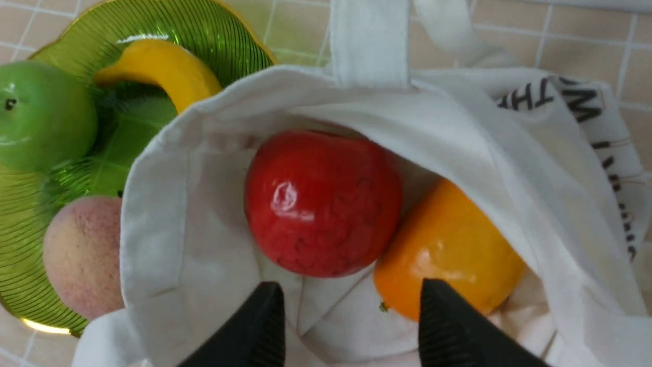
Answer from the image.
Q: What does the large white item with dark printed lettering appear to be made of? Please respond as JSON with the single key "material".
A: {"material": "fabric"}
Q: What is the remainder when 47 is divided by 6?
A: The remainder is 5.
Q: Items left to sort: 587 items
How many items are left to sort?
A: There are 587 items left to sort.
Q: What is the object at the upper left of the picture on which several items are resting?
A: A green ribbed dish
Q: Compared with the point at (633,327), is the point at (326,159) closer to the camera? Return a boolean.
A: false
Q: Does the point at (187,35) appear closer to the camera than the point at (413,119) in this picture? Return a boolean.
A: false
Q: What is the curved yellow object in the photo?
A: It is a banana, possibly an artificial one.
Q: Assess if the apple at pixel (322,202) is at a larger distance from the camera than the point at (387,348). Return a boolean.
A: false
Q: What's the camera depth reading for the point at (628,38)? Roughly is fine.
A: 28 cm
